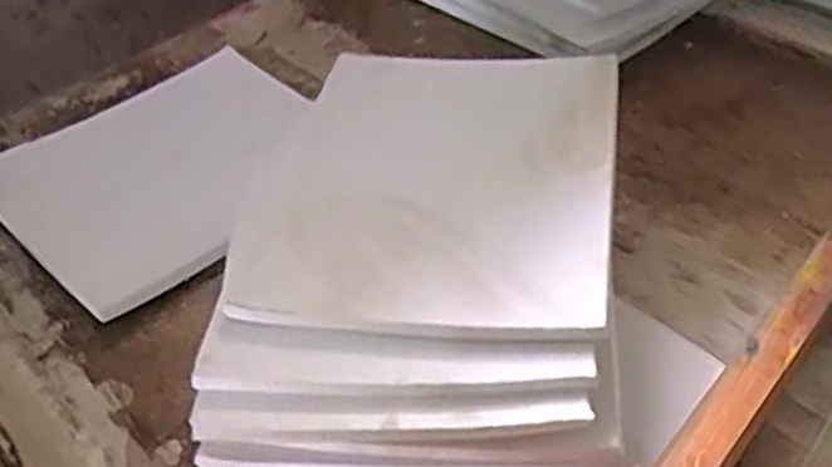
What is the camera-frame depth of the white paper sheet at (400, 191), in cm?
56.9
